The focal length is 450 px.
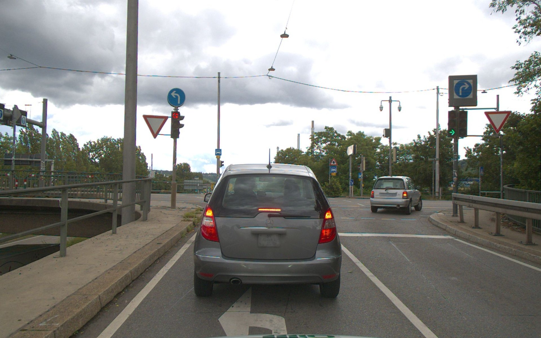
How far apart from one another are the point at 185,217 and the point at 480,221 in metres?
8.60

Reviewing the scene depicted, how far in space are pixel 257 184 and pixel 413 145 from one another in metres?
47.7

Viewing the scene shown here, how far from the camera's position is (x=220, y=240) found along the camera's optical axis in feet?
16.7

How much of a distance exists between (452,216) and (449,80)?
4422mm

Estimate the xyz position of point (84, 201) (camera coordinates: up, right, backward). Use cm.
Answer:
(-123, -693, -1658)

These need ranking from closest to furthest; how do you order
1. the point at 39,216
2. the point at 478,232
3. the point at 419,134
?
the point at 478,232, the point at 39,216, the point at 419,134

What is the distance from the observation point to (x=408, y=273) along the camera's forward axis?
6909 mm

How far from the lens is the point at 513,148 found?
15762 millimetres

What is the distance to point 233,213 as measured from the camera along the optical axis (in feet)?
16.8

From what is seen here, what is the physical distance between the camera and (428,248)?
9.12 meters

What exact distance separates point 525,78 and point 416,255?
1526 cm

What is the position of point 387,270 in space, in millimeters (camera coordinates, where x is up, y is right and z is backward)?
(-1548, 1747, -7089)

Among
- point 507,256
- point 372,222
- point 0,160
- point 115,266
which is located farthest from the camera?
point 0,160

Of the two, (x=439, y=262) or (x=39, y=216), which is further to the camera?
(x=39, y=216)

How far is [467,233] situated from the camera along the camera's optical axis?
11086mm

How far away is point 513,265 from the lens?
7.68 meters

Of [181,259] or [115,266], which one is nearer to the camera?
[115,266]

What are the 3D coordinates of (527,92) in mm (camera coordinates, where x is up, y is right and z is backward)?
(3217, 11586, -20834)

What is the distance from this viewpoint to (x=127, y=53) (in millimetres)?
11555

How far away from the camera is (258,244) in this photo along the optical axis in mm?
5197

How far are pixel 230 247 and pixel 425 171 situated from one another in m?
47.4

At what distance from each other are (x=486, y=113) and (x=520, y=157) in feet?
7.37

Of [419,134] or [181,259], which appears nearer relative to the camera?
[181,259]
